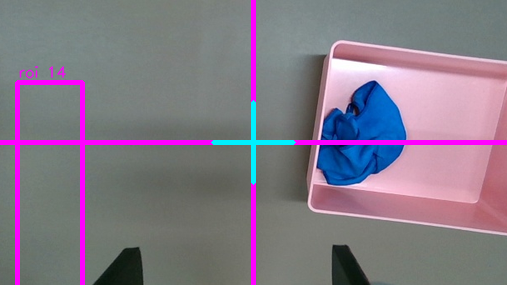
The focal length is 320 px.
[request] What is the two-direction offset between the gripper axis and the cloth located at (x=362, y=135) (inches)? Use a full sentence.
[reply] The lateral and vertical move bringing the gripper in line with the cloth located at (x=362, y=135) is 7.2 in to the right and 0.7 in up.
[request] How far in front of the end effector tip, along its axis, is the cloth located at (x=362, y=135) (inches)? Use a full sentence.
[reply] Ignoring sideways offset, the cloth located at (x=362, y=135) is ahead of the fingertips along the gripper's pointing direction by 14.1 in.
